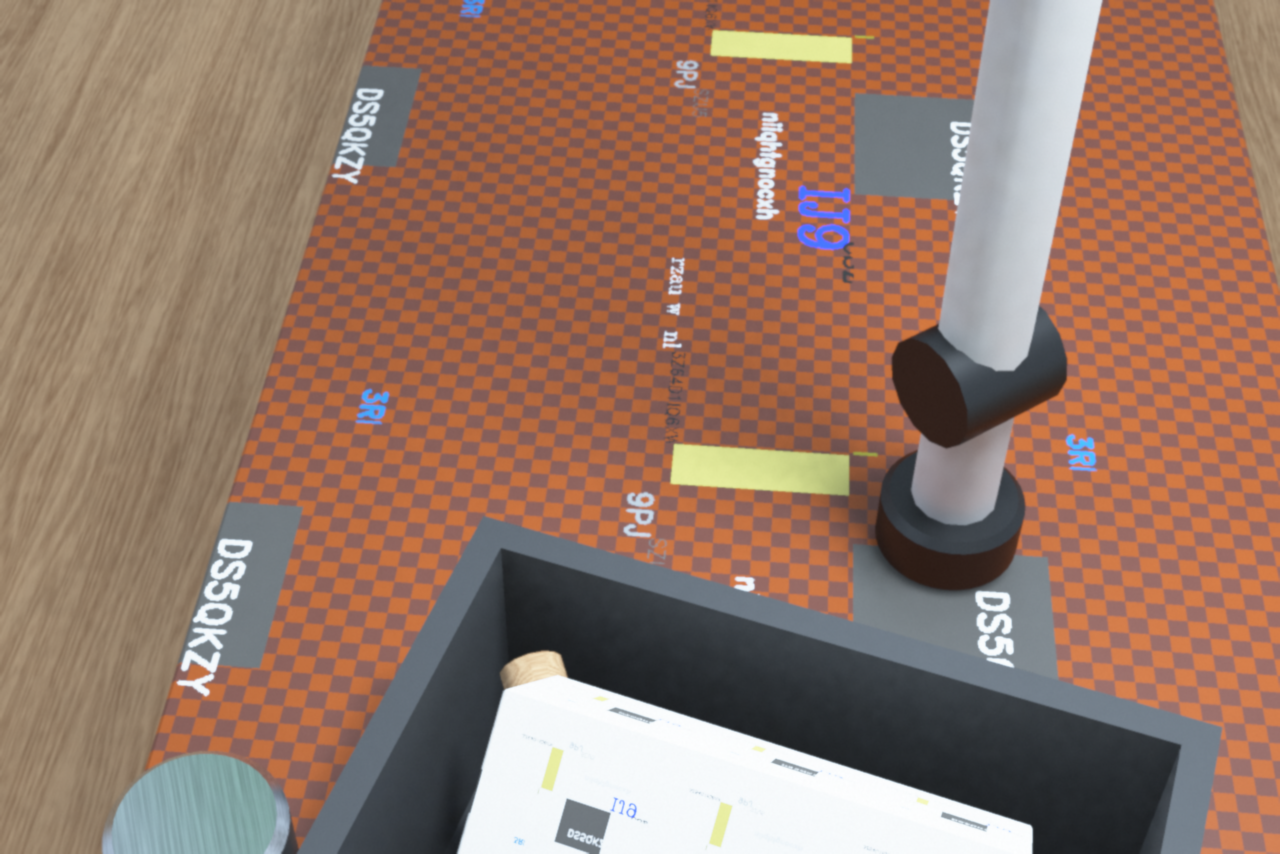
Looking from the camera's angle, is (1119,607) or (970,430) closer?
(970,430)

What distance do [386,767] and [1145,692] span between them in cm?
36.6

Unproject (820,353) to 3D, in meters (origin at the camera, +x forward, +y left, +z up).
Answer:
(1.008, -0.097, 0.040)

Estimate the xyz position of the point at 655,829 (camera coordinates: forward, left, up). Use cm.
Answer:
(63.6, -0.5, -13.7)

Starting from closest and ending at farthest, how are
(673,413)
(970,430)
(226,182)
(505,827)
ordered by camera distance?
(505,827)
(970,430)
(673,413)
(226,182)

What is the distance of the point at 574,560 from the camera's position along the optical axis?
0.753 meters

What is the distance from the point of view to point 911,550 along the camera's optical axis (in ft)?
2.896

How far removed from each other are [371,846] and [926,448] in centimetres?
31.8

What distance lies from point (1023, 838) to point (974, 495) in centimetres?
24.6

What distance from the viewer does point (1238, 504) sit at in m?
0.937

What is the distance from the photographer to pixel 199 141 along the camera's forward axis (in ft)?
7.813

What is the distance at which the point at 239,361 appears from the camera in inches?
83.05

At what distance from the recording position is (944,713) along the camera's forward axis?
73.2 centimetres

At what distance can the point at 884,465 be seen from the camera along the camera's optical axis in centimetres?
95.3

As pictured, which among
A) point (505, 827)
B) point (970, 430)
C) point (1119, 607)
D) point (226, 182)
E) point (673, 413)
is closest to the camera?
point (505, 827)

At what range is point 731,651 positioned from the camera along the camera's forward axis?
2.468ft

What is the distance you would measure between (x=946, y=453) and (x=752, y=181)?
0.311 metres

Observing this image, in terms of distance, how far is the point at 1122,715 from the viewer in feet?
2.310

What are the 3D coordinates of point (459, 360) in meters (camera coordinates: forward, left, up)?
(1.002, 0.096, 0.036)

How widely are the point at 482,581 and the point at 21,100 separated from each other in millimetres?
1909

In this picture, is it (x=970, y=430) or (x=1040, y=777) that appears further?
(x=970, y=430)

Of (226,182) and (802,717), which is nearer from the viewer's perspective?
(802,717)

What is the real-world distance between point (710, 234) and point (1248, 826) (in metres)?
0.447
